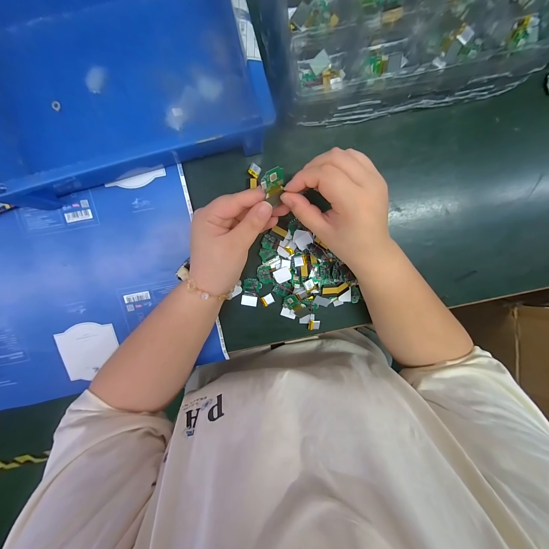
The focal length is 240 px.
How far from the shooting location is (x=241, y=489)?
181 mm

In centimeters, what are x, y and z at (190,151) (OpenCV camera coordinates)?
(-10.2, -15.0, 28.9)

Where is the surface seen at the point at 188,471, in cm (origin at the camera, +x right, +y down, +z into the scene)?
(-7.2, 16.4, 19.8)

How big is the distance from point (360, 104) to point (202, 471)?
0.392m

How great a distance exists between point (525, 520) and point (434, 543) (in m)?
0.066

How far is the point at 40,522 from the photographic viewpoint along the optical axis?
0.601ft

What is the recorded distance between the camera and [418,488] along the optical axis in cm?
18.1

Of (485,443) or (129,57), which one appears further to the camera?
(129,57)

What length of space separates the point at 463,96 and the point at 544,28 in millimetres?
86

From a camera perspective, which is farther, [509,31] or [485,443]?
[509,31]

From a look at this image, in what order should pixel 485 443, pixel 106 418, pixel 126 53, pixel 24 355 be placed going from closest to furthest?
pixel 485 443 → pixel 106 418 → pixel 126 53 → pixel 24 355

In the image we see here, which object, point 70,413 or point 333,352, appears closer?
point 70,413

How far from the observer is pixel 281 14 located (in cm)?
23.0

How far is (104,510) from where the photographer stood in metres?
0.181

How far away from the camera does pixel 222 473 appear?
0.619 feet

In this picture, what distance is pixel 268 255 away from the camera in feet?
1.042

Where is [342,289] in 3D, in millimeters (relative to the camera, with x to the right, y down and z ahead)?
(93, 20, 321)

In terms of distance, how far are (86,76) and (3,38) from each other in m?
0.091

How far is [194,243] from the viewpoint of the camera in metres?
0.240

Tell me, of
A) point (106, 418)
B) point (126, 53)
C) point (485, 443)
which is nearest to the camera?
point (485, 443)

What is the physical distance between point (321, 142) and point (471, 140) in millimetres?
207

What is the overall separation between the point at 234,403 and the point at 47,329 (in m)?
0.281

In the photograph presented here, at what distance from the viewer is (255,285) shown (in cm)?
32.6
